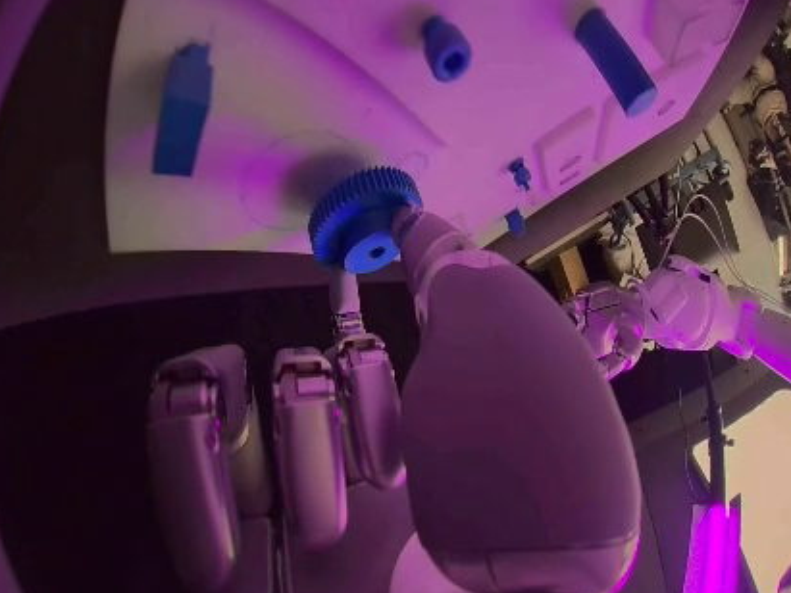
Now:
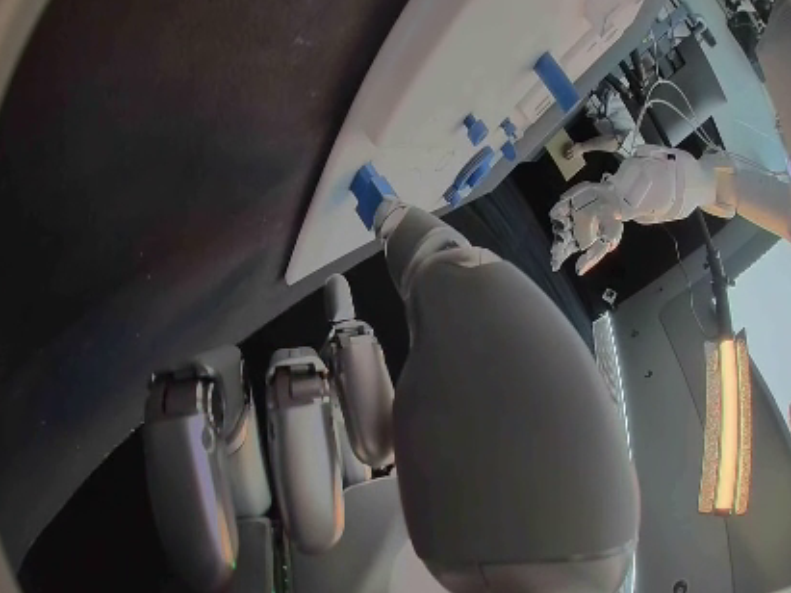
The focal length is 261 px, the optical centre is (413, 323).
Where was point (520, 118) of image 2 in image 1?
[537, 170]
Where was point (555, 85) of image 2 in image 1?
[609, 53]
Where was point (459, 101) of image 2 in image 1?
out of view
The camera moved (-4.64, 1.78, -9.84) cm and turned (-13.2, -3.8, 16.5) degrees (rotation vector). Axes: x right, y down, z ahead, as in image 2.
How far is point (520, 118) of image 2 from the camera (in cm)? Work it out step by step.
In image 1: (537, 170)
Lens distortion: too large to triangulate
Depth ≈ 27.7 cm
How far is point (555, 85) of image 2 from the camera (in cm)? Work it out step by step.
In image 1: (609, 53)
Lens distortion: too large to triangulate
Depth ≈ 13.3 cm
